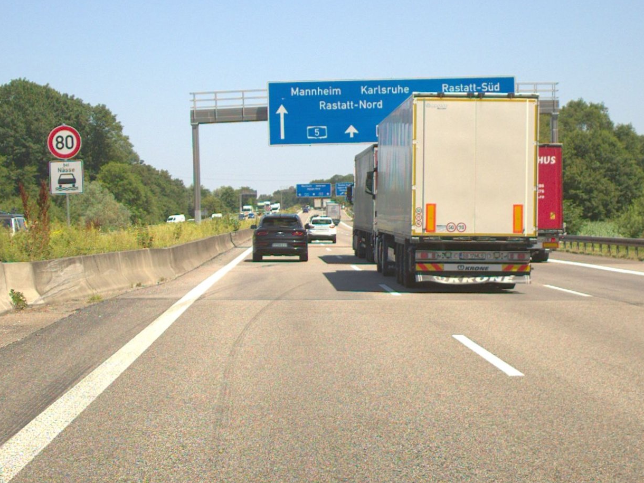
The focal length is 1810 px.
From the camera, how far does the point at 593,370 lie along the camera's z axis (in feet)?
60.2

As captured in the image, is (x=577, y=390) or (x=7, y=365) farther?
(x=7, y=365)

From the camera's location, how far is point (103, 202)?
3996cm

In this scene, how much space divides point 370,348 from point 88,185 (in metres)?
19.6

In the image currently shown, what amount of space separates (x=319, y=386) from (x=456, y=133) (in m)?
19.1

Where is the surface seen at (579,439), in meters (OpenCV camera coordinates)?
(1.80, 1.38, 12.69)

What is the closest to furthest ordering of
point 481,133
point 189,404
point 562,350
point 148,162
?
point 189,404, point 562,350, point 481,133, point 148,162

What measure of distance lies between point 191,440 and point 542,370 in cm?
663

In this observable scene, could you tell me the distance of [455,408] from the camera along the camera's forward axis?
14677 millimetres

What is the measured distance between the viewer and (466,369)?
18425 millimetres

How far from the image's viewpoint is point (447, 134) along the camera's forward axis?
116 feet

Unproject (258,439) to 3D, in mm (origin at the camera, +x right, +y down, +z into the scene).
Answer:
(-445, 1377, 12670)

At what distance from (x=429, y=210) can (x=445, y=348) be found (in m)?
13.8

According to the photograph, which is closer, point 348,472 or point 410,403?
point 348,472

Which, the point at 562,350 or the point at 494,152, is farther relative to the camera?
the point at 494,152

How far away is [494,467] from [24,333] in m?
13.9

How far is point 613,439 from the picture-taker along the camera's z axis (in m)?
12.8

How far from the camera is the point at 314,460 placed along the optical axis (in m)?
11.5

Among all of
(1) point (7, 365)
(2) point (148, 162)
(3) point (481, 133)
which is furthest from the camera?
(2) point (148, 162)

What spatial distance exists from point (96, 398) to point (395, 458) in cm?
450

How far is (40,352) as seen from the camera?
2060 cm

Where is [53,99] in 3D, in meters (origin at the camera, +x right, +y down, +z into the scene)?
(-5.97, -3.12, 40.00)

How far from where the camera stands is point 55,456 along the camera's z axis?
11734 mm
